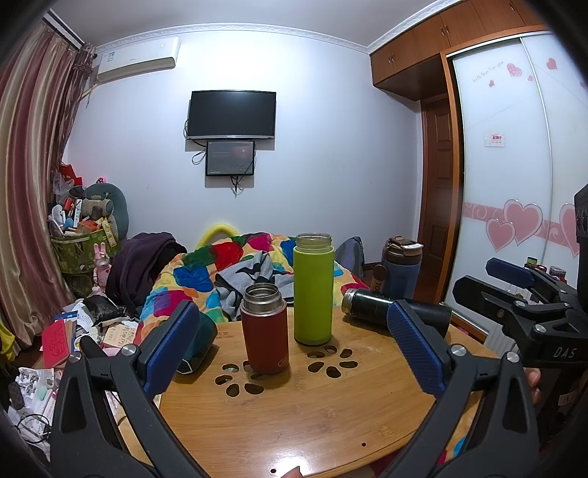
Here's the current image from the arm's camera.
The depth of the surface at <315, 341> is 34.6 cm.
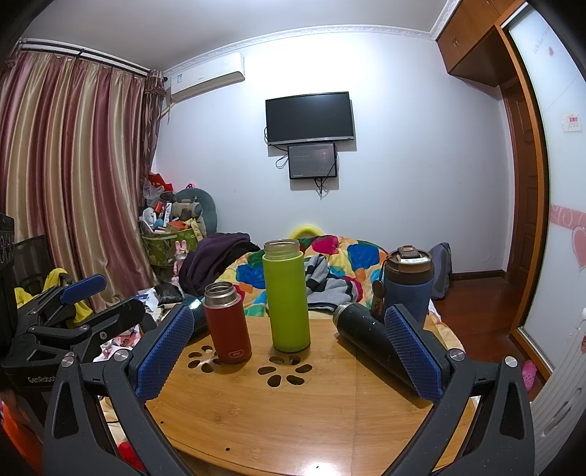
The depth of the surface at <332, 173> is 179.8 cm.
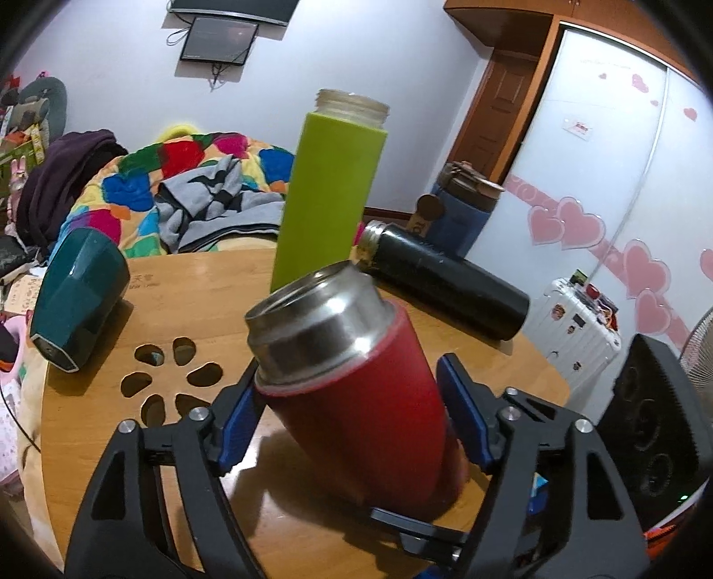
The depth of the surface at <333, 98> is 15.1 cm.
